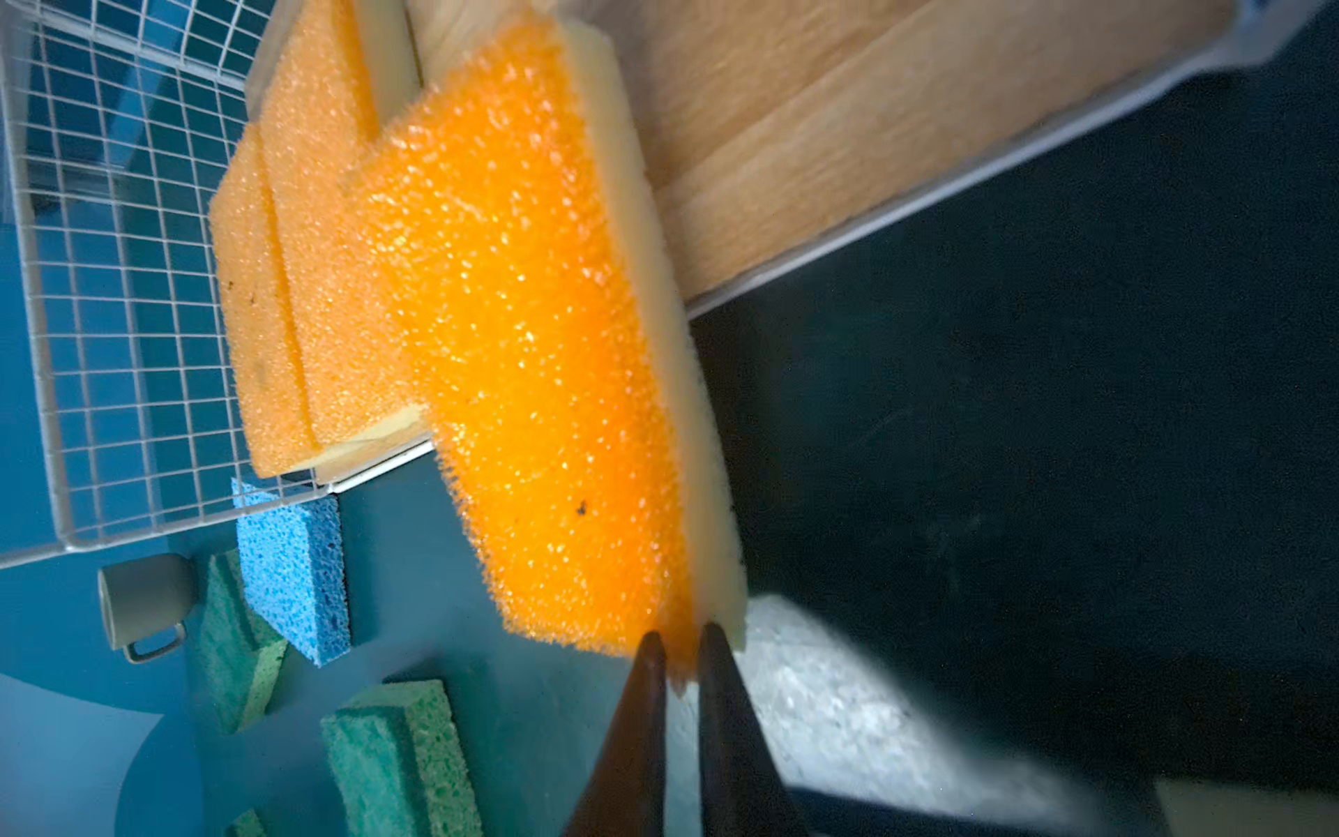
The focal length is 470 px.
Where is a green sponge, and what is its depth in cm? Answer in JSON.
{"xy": [244, 649], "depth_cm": 28.5}
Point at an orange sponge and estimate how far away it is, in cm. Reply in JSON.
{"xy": [513, 236], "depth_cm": 8.4}
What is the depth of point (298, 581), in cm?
23.5
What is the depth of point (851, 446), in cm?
9.0
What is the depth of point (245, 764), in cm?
38.0
